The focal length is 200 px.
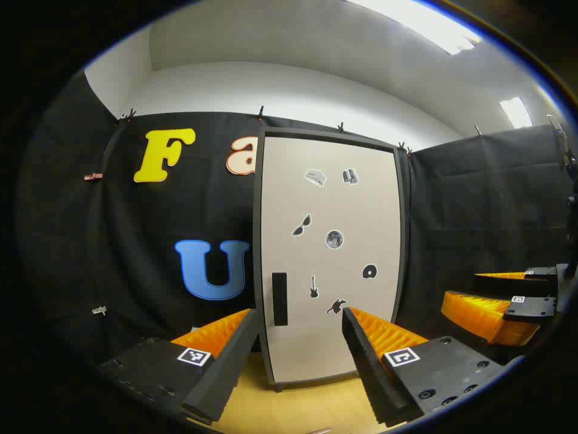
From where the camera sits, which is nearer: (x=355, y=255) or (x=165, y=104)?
(x=355, y=255)

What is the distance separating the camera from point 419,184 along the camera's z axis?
106.9 centimetres

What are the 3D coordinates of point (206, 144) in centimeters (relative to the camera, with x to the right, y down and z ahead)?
(-39.2, -38.9, 79.6)

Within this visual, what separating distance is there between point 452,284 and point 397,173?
920mm

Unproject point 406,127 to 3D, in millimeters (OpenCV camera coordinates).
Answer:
(961, -855, 1226)

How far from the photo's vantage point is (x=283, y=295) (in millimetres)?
390

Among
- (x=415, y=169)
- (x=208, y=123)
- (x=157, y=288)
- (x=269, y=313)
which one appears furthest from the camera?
(x=415, y=169)

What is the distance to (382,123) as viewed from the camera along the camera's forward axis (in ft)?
3.801

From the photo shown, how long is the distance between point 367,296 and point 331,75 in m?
1.705

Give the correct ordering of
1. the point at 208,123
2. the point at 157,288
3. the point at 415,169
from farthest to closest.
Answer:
the point at 415,169, the point at 208,123, the point at 157,288

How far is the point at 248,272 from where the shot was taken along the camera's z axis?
810 mm

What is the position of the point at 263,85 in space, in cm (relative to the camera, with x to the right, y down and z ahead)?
(-17.5, -94.3, 95.2)

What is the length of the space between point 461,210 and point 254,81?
155.9 centimetres

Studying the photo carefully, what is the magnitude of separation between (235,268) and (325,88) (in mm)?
1429

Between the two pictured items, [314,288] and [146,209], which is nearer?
[314,288]

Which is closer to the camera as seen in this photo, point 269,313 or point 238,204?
point 269,313

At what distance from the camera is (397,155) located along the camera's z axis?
0.448 meters

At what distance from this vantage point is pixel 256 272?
39.0cm

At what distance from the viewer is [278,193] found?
1.345ft

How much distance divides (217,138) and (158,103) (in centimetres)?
51.7

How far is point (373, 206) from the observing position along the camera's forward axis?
429mm

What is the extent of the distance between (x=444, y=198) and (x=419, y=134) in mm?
801

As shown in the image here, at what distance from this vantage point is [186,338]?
0.280 ft
